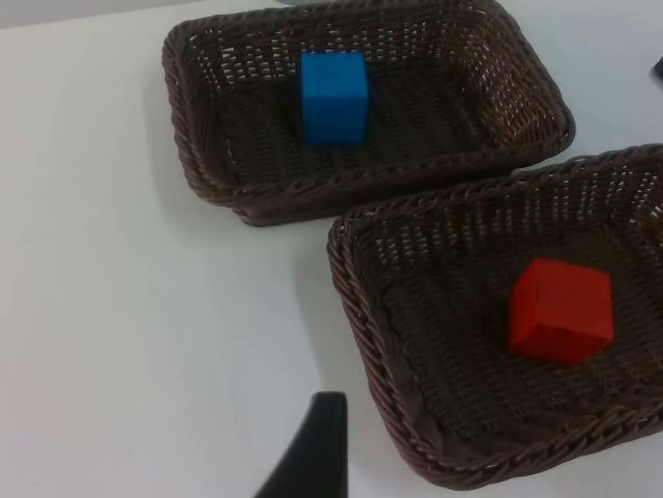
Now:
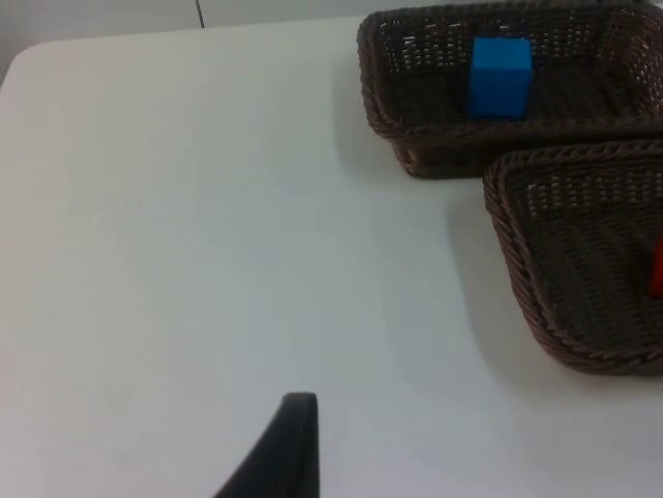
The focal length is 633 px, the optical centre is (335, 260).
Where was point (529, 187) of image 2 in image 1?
[378, 242]
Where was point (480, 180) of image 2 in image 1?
[327, 223]
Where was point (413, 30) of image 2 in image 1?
[231, 41]
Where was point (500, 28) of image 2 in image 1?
[330, 33]
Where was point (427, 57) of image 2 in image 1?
[251, 70]
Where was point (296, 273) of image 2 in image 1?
[121, 375]
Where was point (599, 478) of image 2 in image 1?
out of view
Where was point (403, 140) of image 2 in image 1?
[231, 204]
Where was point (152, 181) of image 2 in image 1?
out of view
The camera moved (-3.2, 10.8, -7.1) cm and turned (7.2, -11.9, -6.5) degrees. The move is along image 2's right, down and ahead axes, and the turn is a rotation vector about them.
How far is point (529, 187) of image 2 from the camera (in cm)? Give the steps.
In image 1: (378, 242)
Lens distortion: small
Without the rotation = (378, 242) rotated by (-7.2, 11.9, 6.5) degrees = (512, 336)
Disparity in y = 336 - 187 = 149 px
Pixels from centre = 336 - 260 = 76 px
Depth = (focal length · move down - pixels from centre · move ahead) / disparity = (633 · 10.8 - 76 · (-7.1)) / 149 = (6836.4 - (-539.6)) / 149 = 7376 / 149 = 49.5 cm
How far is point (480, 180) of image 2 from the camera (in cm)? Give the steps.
In image 1: (327, 223)
Lens distortion: small
Without the rotation = (327, 223) rotated by (-7.2, 11.9, 6.5) degrees = (460, 310)
Disparity in y = 310 - 180 = 130 px
Pixels from centre = 310 - 260 = 50 px
Depth = (focal length · move down - pixels from centre · move ahead) / disparity = (633 · 10.8 - 50 · (-7.1)) / 130 = (6836.4 - (-355)) / 130 = 7191.4 / 130 = 55.3 cm
